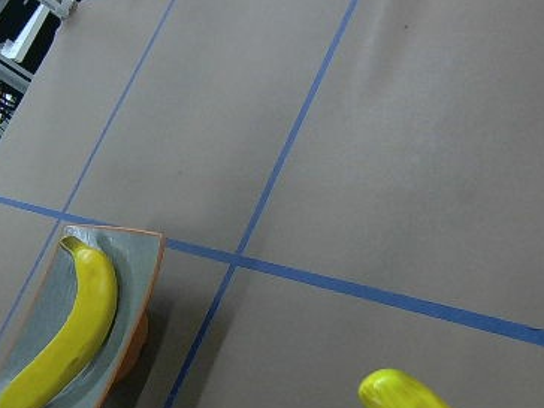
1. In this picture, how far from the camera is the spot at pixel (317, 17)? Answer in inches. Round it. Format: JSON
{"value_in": 29}
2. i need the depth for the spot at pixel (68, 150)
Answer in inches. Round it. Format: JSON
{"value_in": 41}
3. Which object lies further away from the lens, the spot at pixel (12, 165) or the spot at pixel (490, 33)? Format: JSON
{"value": "spot at pixel (12, 165)"}
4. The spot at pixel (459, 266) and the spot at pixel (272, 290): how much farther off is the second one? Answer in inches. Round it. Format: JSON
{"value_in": 5}
